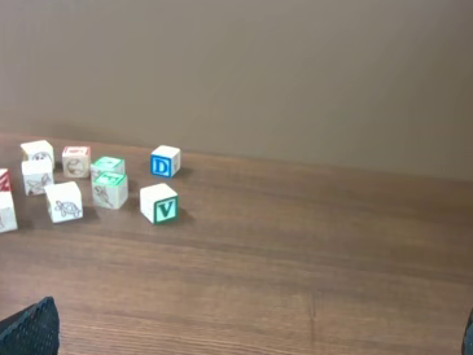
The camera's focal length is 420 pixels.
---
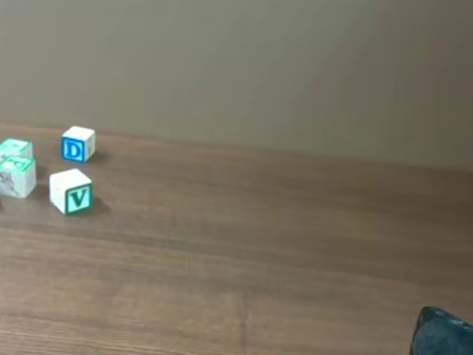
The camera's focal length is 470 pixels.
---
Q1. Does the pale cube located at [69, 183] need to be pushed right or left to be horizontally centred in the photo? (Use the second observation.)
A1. right

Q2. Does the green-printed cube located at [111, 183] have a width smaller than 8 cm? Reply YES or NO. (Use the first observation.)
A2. YES

